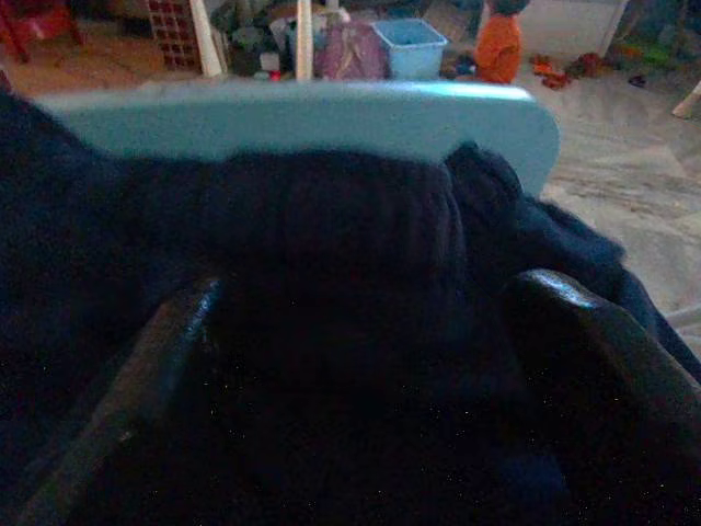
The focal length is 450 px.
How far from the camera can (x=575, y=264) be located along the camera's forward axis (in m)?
0.136

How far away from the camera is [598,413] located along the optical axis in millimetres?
67

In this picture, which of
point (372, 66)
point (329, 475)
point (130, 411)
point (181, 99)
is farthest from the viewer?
point (372, 66)

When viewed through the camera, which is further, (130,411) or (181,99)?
(181,99)

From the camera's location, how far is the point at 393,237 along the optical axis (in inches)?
4.63

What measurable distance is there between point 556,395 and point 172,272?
95 millimetres

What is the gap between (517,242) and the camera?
13.8cm

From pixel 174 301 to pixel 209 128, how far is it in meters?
0.204

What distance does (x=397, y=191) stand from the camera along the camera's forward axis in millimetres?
125

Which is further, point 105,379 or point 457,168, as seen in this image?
point 457,168

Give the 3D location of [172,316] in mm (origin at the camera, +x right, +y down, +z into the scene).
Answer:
(-31, 9, 76)

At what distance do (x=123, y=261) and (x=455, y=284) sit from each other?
8.9cm

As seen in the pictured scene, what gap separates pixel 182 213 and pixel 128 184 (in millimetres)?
20

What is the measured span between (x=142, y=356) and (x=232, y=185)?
2.74 inches

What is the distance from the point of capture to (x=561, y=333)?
7.8 cm

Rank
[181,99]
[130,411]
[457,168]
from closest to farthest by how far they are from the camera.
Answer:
[130,411]
[457,168]
[181,99]

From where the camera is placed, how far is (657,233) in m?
1.115

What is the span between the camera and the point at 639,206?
3.906 feet

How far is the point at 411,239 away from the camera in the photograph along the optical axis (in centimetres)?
11.8

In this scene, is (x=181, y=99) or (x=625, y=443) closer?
(x=625, y=443)

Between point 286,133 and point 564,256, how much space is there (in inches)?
7.32

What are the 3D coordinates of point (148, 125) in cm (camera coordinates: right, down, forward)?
(-11.7, -7.8, 25.2)

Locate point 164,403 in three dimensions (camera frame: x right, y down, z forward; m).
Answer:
(-0.026, 0.020, 0.062)
